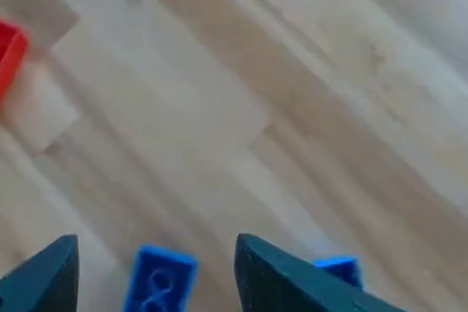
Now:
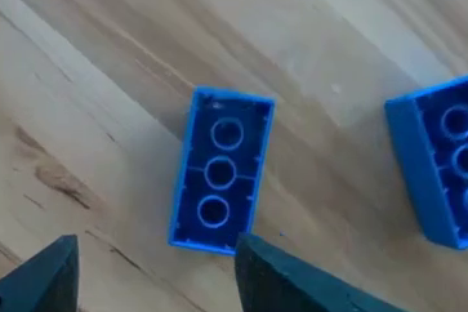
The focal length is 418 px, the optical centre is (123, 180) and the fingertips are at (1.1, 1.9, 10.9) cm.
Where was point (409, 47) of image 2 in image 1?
[305, 224]
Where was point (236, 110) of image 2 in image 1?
[168, 266]
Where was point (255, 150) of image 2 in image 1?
[178, 298]
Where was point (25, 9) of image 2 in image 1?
[35, 171]
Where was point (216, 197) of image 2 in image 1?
out of view
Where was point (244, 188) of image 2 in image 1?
out of view
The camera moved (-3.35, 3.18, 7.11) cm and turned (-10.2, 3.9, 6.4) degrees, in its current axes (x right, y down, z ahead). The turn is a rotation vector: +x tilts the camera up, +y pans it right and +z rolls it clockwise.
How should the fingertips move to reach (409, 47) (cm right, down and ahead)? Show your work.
In image 1: (305, 224)
Lens distortion: small
Without the rotation = (305, 224) rotated by (10.2, -3.9, -6.4) degrees = (272, 131)
Shift in x = 272 - 409 = -137 px
Pixels from centre = 272 - 123 = 149 px
Depth = (focal length * move right - pixels from centre * move ahead) / shift = (418 * (-3.35) - 149 * 7.11) / (-137) = (-1400.3 - 1059.39) / (-137) = -2459.69 / (-137) = 18.0 cm
Right of the camera: about 12.5 cm
Down from the camera: about -5.8 cm
From the fingertips = (right, down, depth) - fingertips = (12.5, -5.8, 18.0) - (1.1, 1.9, 10.9) = (11.4, -7.7, 7.1) cm
If I closed now, would that point be between the fingertips? no
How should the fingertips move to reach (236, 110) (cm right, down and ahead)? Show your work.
In image 1: (168, 266)
Lens distortion: small
Without the rotation = (168, 266) rotated by (10.2, -3.9, -6.4) degrees = (144, 186)
Shift in x = 144 - 236 = -92 px
Pixels from centre = 144 - 123 = 21 px
Depth = (focal length * move right - pixels from centre * move ahead) / shift = (418 * (-3.35) - 21 * 7.11) / (-92) = (-1400.3 - 149.31) / (-92) = -1549.61 / (-92) = 16.8 cm
Right of the camera = (x - centre x) * depth / focal length = (236 - 123) * 16.8 / 418 = 4.5 cm
Down from the camera = (y - centre y) * depth / focal length = (110 - 180) * 16.8 / 418 = -2.8 cm
From the fingertips = (right, down, depth) - fingertips = (4.5, -2.8, 16.8) - (1.1, 1.9, 10.9) = (3.4, -4.7, 5.9) cm
If I closed now, would that point be between the fingertips? no
